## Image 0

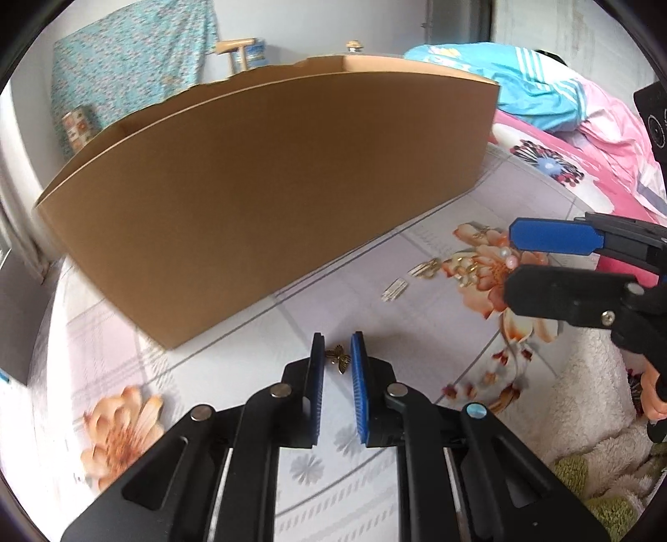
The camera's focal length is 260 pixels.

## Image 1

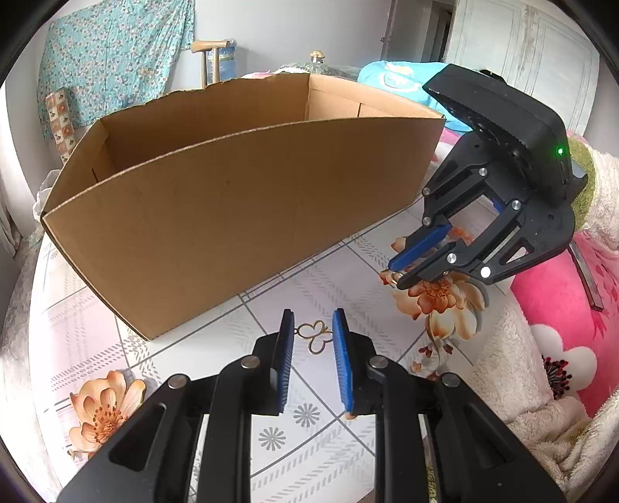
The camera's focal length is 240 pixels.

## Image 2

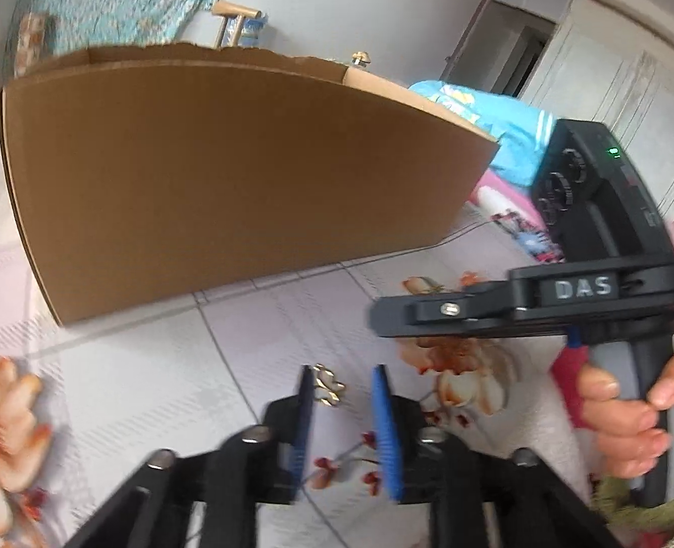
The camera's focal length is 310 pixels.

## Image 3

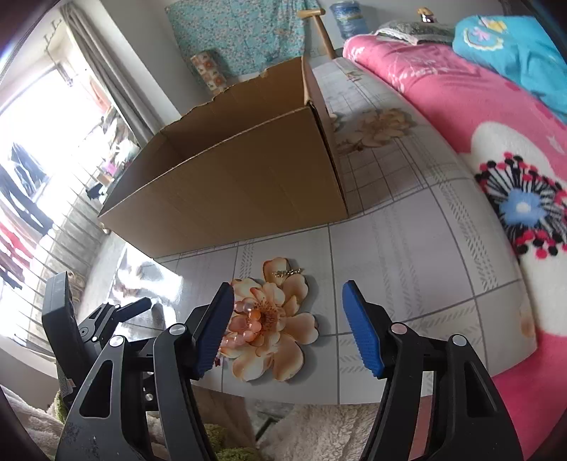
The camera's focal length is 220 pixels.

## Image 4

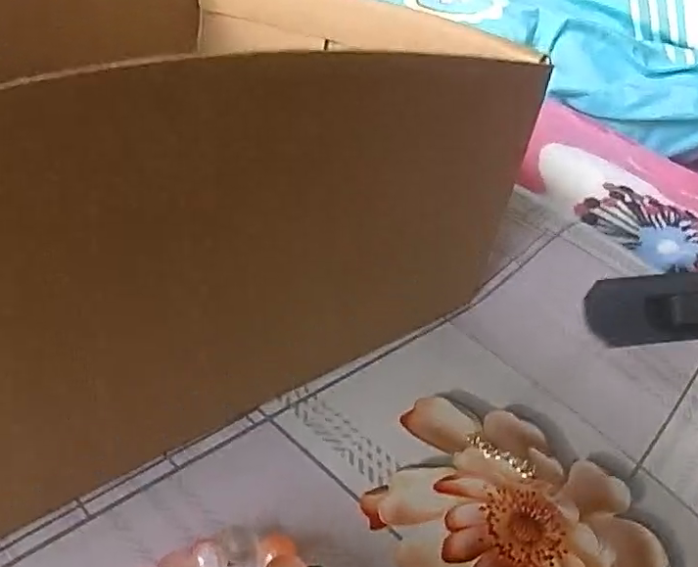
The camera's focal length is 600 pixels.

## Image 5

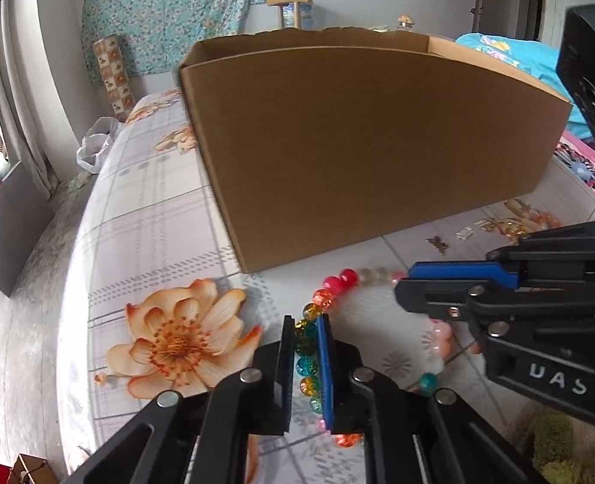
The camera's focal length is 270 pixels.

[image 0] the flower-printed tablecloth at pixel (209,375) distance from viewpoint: 12.1 centimeters.
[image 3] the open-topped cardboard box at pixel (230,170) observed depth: 14.5 centimeters.
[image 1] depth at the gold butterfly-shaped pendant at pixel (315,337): 14.7 centimeters.
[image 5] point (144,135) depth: 32.1 centimeters.
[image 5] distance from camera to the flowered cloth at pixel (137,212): 19.9 centimeters.
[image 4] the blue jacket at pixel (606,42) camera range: 61.3 centimeters.
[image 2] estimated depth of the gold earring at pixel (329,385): 13.8 centimeters.
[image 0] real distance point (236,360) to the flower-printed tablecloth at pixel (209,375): 1.8 centimeters.
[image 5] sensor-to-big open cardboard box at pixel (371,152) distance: 11.9 centimeters.
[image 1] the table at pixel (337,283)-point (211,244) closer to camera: Point (211,244).
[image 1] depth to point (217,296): 14.6 centimeters.
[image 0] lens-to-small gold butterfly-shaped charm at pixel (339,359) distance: 12.5 centimeters.
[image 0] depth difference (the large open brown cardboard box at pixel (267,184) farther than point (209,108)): 3.6 centimeters.
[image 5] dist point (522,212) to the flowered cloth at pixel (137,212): 34.4 centimeters.
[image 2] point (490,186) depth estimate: 42.0 centimeters.
